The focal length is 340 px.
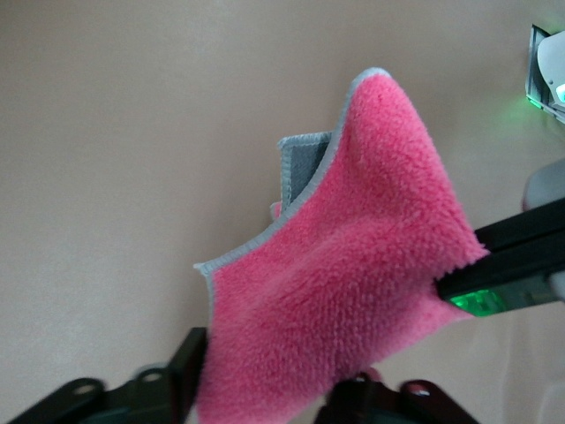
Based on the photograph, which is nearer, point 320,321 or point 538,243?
point 538,243

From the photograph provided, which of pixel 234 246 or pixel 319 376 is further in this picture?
pixel 234 246

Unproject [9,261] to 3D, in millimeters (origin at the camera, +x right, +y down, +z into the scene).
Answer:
(-275, 46, 338)

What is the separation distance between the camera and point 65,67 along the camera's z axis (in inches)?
15.35

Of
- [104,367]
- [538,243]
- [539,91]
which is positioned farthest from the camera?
[539,91]

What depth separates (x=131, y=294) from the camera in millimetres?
372

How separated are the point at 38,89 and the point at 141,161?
0.431 feet

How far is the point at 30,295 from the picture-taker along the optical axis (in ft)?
1.114

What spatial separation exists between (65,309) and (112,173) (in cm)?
15.2

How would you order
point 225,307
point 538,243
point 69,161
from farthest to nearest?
point 69,161 > point 225,307 > point 538,243

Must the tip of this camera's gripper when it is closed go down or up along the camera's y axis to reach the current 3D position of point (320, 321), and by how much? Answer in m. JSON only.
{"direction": "up", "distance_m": 0.028}

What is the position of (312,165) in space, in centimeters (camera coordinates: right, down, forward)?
(1.4, -2.5, 17.4)

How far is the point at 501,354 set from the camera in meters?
0.545

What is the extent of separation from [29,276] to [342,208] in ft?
1.163

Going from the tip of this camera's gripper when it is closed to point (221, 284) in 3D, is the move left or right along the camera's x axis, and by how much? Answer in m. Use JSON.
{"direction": "left", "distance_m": 0.018}

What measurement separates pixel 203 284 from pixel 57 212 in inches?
6.83

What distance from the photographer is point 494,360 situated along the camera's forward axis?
0.538 meters

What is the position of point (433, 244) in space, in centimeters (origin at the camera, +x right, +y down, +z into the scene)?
(4.4, 0.8, 10.1)

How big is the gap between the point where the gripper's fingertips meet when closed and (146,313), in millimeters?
257

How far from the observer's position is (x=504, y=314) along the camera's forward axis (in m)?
0.562

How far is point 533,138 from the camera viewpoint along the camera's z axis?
67.5 centimetres

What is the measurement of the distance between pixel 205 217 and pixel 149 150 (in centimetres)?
10.3

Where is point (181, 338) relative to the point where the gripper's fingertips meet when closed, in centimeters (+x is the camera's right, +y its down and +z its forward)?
(-10.6, 7.6, 21.8)

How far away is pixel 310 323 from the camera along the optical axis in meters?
0.114

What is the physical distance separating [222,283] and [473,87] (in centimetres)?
67.5

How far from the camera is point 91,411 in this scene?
0.101 metres

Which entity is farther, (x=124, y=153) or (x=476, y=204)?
(x=476, y=204)
